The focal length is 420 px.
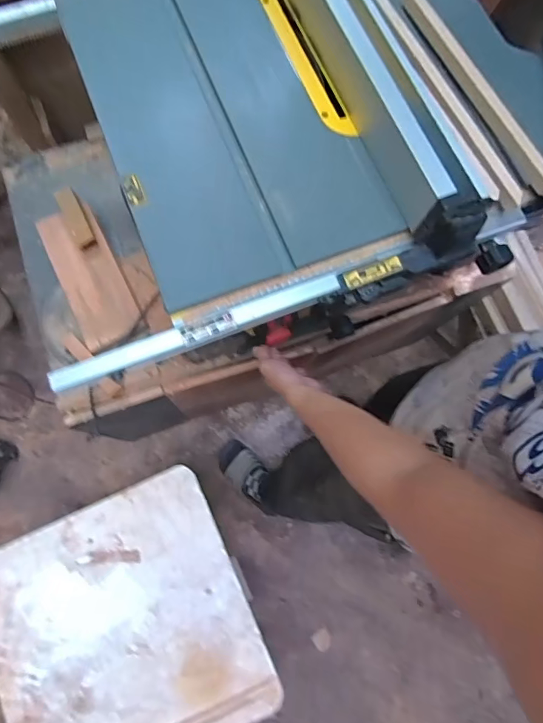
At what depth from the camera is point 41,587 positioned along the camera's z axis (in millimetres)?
868

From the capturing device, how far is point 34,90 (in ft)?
3.55

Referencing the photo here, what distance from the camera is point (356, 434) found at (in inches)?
18.99

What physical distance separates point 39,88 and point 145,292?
2.382 feet

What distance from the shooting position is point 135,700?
848 mm

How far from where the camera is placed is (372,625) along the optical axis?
4.374 feet

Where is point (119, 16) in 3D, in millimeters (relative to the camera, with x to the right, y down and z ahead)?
(-238, -537, 632)

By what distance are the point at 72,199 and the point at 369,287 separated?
2.122 ft

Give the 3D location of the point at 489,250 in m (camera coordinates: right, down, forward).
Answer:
(0.314, -0.161, 0.634)

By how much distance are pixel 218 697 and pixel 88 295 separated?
84.5cm

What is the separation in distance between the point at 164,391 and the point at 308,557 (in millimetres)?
825

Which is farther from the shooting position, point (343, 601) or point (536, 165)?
point (343, 601)

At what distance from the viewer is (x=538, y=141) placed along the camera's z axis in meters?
0.60

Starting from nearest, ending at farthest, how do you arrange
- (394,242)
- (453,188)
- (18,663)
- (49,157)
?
(453,188), (394,242), (18,663), (49,157)

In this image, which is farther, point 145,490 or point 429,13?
point 145,490

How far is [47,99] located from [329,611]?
1697mm

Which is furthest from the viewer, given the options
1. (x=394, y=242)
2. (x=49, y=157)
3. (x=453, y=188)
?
(x=49, y=157)

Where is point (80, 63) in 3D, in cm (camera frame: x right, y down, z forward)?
(-28.7, -44.5, 60.3)

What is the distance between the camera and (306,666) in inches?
49.41

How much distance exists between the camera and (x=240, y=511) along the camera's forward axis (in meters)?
1.35

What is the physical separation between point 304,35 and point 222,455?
109.4 cm

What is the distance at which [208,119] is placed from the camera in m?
0.60

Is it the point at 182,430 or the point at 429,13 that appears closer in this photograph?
the point at 429,13
